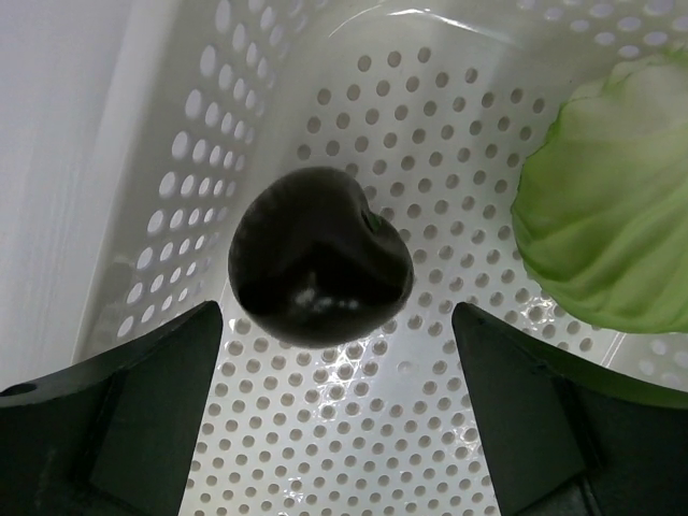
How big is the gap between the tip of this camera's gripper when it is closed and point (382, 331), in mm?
52

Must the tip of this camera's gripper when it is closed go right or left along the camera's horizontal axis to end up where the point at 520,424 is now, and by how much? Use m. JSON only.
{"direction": "right", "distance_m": 0.043}

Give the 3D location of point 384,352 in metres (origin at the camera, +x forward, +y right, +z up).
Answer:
(0.200, 0.018, -0.043)

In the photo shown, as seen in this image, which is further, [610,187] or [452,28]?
[452,28]

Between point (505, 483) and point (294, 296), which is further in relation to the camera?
point (294, 296)

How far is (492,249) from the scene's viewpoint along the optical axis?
0.19 m

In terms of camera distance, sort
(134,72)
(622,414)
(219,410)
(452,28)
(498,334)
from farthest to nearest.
(219,410), (452,28), (498,334), (134,72), (622,414)

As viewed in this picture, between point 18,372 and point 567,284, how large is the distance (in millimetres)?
243

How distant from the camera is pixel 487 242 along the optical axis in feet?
0.62

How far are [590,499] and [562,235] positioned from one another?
0.08 metres

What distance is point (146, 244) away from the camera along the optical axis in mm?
117

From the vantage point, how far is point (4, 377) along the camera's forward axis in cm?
20.0

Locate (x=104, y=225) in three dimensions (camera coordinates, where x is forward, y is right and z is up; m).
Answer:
(0.097, -0.056, 0.009)

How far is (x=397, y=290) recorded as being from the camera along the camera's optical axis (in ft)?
0.46

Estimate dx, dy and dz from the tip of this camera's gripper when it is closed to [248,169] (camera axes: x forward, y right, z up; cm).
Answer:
(2.0, -3.7, 5.7)

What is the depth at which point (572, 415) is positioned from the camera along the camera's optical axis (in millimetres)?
76

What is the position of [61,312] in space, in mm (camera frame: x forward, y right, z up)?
(102, -70, -12)

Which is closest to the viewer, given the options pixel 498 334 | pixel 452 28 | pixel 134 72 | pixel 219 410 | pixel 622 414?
pixel 622 414

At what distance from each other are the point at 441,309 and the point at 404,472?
3.64 inches

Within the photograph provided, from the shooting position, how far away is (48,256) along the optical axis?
0.19 meters

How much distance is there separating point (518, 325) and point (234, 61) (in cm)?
16.5

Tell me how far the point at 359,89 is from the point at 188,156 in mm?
81

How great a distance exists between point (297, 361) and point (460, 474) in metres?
0.11

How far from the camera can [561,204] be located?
0.13 m

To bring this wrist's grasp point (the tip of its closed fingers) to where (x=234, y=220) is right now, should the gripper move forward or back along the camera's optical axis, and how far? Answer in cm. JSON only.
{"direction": "forward", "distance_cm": 2.7}

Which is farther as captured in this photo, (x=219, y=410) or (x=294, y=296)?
(x=219, y=410)

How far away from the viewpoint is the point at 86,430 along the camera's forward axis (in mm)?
71
